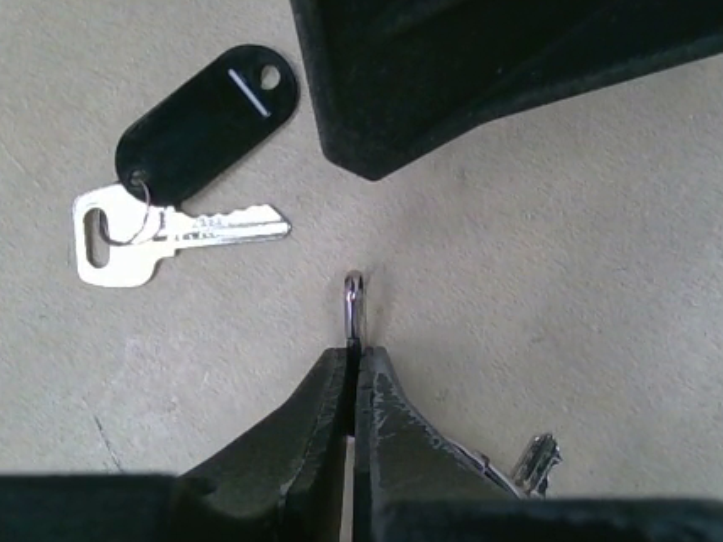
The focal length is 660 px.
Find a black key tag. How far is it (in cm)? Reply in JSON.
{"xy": [239, 100], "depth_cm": 15.8}
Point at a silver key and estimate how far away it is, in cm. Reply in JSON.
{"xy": [144, 235], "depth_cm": 16.0}
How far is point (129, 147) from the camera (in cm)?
15.7
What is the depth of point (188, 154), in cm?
15.7
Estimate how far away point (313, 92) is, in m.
0.10
